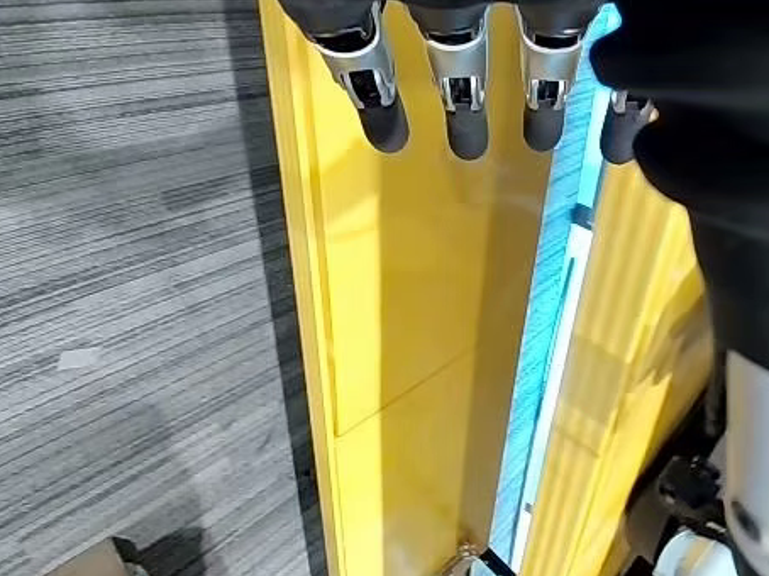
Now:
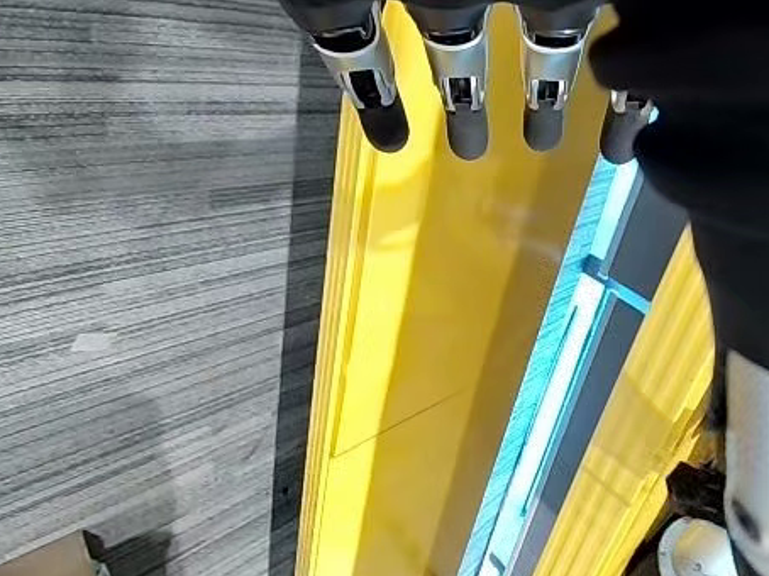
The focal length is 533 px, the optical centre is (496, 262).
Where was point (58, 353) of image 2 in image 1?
[45, 374]
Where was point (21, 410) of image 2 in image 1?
[22, 433]
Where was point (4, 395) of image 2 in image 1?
[1, 421]
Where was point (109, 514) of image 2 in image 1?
[134, 518]
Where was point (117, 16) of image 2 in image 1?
[24, 25]
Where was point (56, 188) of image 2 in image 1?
[5, 212]
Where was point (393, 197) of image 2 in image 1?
[342, 171]
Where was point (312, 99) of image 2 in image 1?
[250, 82]
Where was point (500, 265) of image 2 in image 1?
[476, 225]
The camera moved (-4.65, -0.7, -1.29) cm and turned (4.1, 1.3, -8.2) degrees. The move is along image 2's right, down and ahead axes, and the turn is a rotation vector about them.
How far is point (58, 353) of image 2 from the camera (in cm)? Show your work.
Match in image 1: (45, 374)
Lens distortion: small
Corrected for the turn = (45, 374) rotated by (-4.1, -1.3, 8.2) degrees = (3, 348)
Shift in x = 3 - 58 = -55 px
Pixels from centre = 3 - 496 = -493 px
Depth = (focal length * move right - pixels from centre * move ahead) / shift = (533 * (-4.65) - (-493) * (-1.29)) / (-55) = (-2478.45 - 635.97) / (-55) = -3114.42 / (-55) = 56.6 cm
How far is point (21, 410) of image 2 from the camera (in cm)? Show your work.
Match in image 1: (22, 433)
Lens distortion: small
Corrected for the turn = (22, 433) rotated by (-4.1, -1.3, 8.2) degrees = (-34, 406)
Shift in x = -34 - 21 = -55 px
Pixels from centre = -34 - 496 = -530 px
Depth = (focal length * move right - pixels from centre * move ahead) / shift = (533 * (-4.65) - (-530) * (-1.29)) / (-55) = (-2478.45 - 683.7) / (-55) = -3162.15 / (-55) = 57.5 cm
